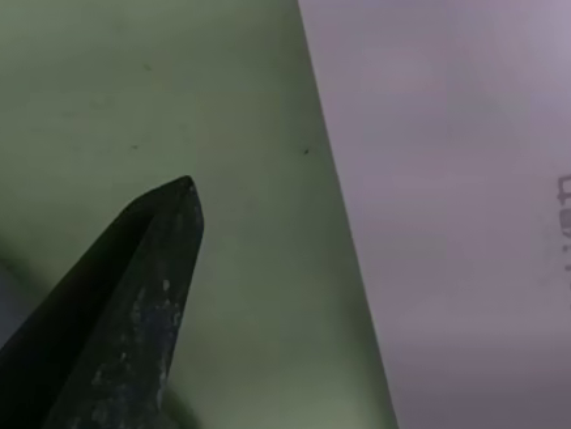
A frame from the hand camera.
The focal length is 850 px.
Taking the surface at <174, 225> as the closer one, how much farther is the surface at <37, 123>? Roughly is fine.
=> Depth difference is 4 centimetres.
Check if the white case located at <552, 174> is closer to camera than the surface at <140, 73>. True or false?
=> True
What's the distance to the surface at <273, 139> from the camera position? Roughly is fine.
=> Close to 15 centimetres.
depth from camera for the surface at <46, 321>
Roughly is fine.
=> Estimated at 9 centimetres.
Compute the depth of the surface at <255, 179> in camera coordinates. Roughly is fine.
=> 15 centimetres from the camera.
How much distance lies between the surface at <140, 73> and the white case located at <552, 174>, point to point? Roughly is fine.
=> Best guess: 7 centimetres.
For this image, determine the depth of the surface at <94, 186>. Roughly is fine.
=> 15 centimetres or so.
